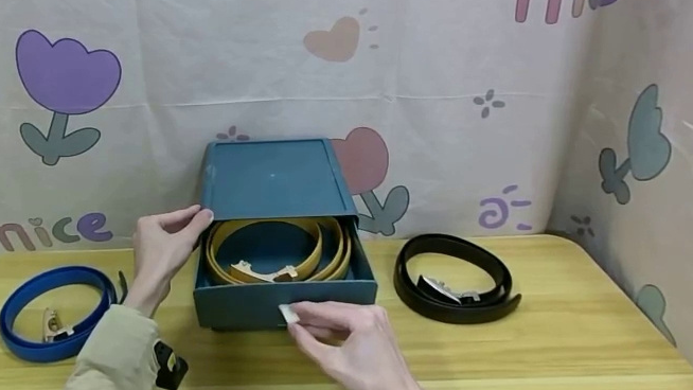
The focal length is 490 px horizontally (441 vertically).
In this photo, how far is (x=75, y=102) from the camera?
628 mm

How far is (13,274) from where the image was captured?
708 millimetres

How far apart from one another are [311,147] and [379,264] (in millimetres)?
259

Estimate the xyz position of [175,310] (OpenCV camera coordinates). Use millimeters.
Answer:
(-246, 188, 704)

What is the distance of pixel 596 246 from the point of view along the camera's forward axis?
0.958m

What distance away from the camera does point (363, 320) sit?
0.454m

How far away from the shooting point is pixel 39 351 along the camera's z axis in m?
0.614

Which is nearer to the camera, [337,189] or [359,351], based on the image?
[359,351]

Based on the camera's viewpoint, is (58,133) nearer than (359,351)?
No

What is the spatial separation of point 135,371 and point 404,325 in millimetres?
429

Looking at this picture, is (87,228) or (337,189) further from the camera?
(87,228)

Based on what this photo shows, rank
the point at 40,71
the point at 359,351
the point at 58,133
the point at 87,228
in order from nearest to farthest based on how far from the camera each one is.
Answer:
the point at 359,351
the point at 40,71
the point at 58,133
the point at 87,228

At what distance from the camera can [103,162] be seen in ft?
2.295

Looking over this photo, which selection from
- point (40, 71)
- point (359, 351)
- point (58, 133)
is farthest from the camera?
point (58, 133)

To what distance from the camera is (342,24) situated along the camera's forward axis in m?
0.662

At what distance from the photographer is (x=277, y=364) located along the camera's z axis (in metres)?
0.670

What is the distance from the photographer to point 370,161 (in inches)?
31.49

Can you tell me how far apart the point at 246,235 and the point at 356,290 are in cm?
18.9

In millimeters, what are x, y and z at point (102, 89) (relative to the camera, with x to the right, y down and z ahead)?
(-336, -162, 624)

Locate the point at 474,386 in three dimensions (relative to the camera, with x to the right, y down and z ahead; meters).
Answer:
(0.145, 0.249, 0.663)

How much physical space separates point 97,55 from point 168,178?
240mm

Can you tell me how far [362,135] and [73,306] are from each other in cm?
51.5

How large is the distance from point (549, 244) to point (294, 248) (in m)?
0.489
